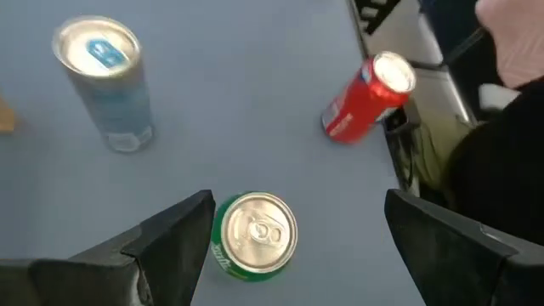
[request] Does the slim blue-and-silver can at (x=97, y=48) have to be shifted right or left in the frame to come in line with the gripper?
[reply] right
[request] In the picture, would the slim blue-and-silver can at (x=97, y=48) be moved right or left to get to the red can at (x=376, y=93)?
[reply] right
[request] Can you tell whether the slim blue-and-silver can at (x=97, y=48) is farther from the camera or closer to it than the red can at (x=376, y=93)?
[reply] closer
